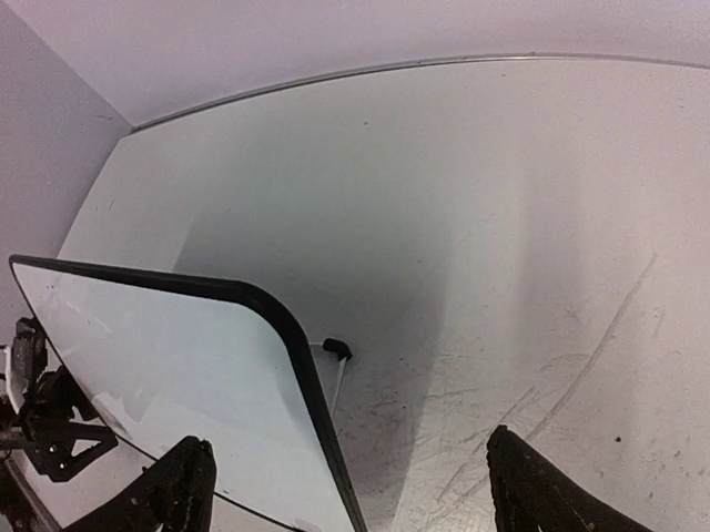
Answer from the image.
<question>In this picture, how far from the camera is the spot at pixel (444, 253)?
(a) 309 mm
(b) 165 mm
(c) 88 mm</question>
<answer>a</answer>
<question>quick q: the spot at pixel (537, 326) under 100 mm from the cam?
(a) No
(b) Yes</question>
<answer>a</answer>
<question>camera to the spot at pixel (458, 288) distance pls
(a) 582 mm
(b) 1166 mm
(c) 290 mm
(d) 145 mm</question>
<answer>c</answer>
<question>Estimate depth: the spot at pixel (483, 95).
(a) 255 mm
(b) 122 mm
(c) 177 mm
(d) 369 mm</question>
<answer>d</answer>
